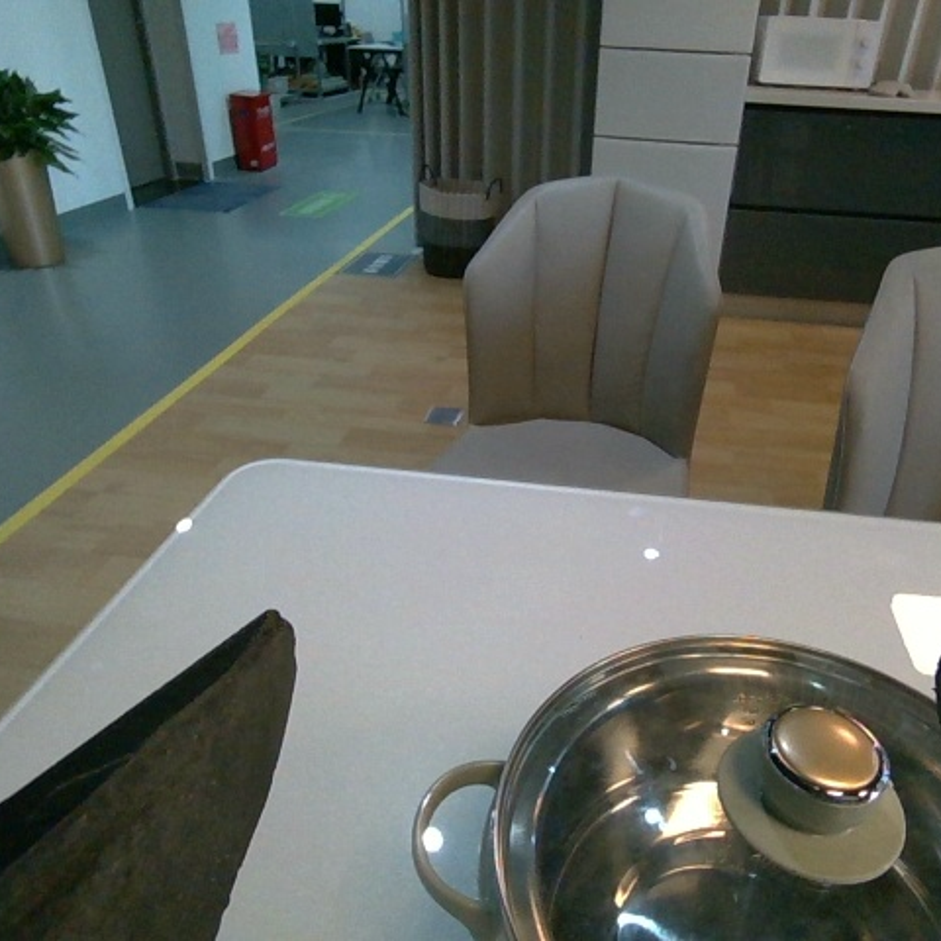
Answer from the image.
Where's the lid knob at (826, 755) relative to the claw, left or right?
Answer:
right
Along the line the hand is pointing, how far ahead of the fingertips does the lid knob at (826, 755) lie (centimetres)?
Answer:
11.8 centimetres
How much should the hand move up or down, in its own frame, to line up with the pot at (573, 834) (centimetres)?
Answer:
25.0 centimetres down
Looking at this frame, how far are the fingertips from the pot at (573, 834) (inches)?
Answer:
11.5 inches
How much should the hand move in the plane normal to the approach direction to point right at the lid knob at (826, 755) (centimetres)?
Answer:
9.5 centimetres to the right, 15.8 centimetres down
